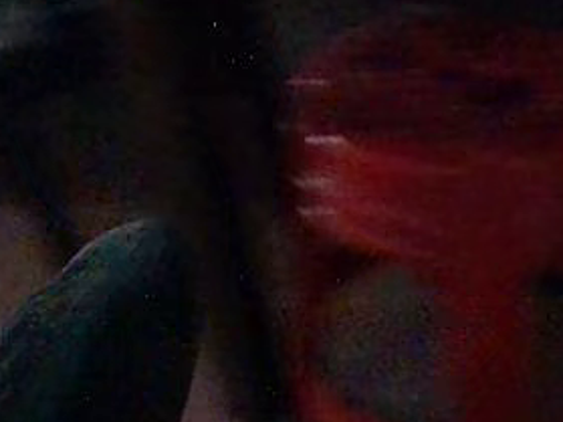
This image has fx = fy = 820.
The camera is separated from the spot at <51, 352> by 7.3 cm.
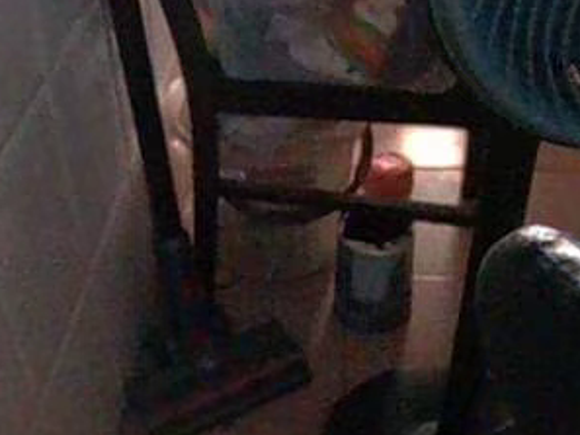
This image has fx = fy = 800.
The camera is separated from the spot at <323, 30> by 71.7 cm.
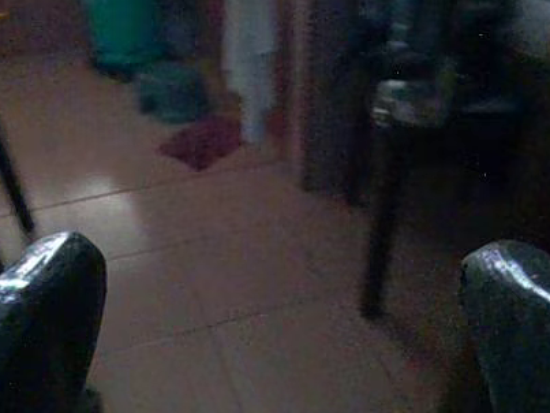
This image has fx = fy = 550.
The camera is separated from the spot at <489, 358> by 9.1 cm.
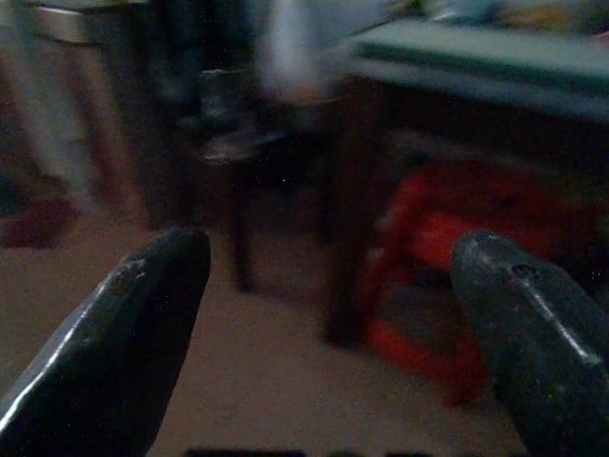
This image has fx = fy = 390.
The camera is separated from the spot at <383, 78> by 51.0 cm.
